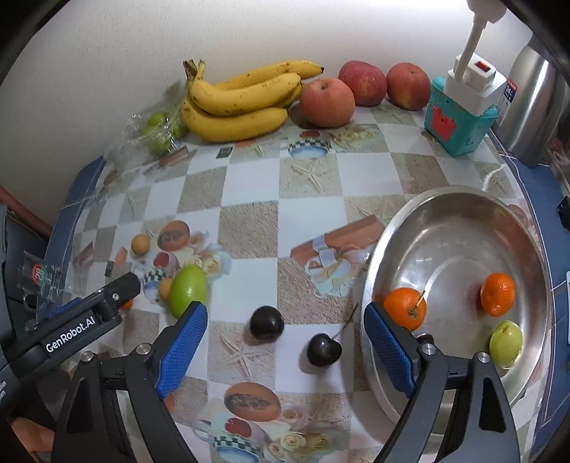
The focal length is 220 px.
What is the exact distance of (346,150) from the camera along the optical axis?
234 millimetres

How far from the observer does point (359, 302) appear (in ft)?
0.568

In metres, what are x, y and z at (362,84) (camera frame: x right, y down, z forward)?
(0.109, -0.221, 0.228)

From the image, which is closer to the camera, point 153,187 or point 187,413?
point 187,413

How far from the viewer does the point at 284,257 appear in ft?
0.660

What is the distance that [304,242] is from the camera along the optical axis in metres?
0.202

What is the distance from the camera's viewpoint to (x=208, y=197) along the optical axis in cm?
24.6

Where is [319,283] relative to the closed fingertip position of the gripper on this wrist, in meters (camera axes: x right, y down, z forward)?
(0.030, -0.003, 0.057)

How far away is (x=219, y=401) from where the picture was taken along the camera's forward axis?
16.0 centimetres

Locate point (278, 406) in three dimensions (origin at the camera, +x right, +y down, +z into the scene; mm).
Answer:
(-5, 140, 151)

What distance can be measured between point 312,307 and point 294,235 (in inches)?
2.74

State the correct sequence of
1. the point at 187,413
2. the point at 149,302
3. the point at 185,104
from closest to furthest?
the point at 187,413 < the point at 149,302 < the point at 185,104

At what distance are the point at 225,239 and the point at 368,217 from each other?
5.70 inches

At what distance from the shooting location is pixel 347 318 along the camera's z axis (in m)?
0.171

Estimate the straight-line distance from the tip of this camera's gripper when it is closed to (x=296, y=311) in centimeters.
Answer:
5.7

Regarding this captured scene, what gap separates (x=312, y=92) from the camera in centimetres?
21.7

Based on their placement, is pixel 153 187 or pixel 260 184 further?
pixel 153 187

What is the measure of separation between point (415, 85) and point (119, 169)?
55.6 centimetres

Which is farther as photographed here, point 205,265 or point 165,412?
point 205,265

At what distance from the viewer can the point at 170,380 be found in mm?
62

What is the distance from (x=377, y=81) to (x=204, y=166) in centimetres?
27.3

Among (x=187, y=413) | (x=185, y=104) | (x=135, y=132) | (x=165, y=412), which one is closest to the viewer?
(x=165, y=412)

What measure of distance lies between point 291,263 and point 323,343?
7.8 centimetres

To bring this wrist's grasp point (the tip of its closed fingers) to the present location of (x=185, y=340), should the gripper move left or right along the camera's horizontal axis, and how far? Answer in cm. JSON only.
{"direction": "left", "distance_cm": 4.5}

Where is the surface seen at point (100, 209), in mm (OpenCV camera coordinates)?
(-344, -66, 301)

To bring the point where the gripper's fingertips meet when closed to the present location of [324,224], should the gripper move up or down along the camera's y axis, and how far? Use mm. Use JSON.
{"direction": "up", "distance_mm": 56}

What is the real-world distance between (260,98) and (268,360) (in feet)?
0.957
